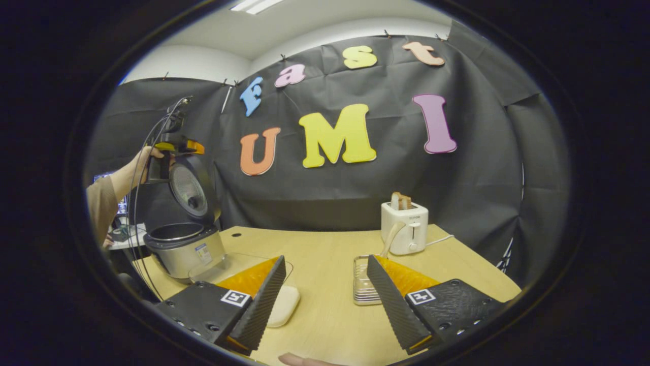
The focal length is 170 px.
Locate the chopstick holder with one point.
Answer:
[363, 280]

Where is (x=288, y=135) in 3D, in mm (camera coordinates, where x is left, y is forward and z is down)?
(179, 823, -376)

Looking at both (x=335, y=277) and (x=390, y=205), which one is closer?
(x=335, y=277)

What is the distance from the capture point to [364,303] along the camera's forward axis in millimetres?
255

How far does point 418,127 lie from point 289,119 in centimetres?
65.2

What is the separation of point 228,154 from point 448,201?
130.2 centimetres

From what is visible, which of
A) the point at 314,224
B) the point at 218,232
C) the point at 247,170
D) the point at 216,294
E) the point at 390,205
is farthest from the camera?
the point at 247,170

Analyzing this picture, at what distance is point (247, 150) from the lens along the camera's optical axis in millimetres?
935

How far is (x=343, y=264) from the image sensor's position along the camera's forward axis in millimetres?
460

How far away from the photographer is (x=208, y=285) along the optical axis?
0.230ft

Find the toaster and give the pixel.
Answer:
[405,227]

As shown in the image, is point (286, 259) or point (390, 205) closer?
point (286, 259)

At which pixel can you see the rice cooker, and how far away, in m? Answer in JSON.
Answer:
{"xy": [184, 248], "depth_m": 0.280}

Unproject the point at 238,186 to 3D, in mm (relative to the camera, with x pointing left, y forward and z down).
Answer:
(532, 973, -85)

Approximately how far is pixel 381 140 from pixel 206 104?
131.9 cm

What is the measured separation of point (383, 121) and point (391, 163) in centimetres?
21.0

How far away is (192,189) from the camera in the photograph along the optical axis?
15.47 inches

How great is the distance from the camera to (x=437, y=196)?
1.918ft

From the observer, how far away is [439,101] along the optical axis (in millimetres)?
455

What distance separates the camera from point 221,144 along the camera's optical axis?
39.57 inches

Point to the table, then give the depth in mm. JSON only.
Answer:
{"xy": [325, 253], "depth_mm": 550}
